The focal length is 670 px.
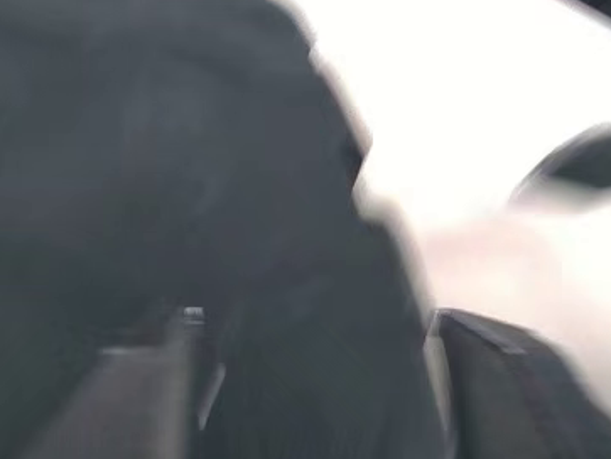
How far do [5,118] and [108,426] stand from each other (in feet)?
0.352

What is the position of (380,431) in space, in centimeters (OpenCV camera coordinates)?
(1.5, 3.9, 12.8)

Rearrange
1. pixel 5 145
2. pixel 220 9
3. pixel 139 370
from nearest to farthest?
pixel 139 370, pixel 5 145, pixel 220 9

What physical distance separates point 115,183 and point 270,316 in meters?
0.048

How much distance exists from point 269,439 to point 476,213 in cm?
18.6

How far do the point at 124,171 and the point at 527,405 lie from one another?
11.1cm

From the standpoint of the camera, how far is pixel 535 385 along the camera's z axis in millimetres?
76

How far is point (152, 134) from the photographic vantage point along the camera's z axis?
0.172 meters

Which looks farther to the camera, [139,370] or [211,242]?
[211,242]

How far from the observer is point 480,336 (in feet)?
0.298

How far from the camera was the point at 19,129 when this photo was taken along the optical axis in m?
0.153

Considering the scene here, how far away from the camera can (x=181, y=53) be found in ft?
0.686

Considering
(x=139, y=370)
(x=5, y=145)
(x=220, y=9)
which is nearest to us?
(x=139, y=370)

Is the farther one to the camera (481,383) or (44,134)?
(44,134)

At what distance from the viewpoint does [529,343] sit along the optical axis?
86mm

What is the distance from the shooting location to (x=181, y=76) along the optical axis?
20.0cm

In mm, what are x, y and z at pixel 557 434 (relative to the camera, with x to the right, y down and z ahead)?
(26, 22, 70)

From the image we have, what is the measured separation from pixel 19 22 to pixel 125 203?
0.077 m

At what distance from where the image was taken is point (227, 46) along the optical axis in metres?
0.225

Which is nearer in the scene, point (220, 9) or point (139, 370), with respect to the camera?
point (139, 370)

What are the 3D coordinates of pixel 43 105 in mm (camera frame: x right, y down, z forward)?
(-64, -30, 163)

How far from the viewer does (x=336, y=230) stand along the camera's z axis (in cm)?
17.8

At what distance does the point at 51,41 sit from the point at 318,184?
85mm
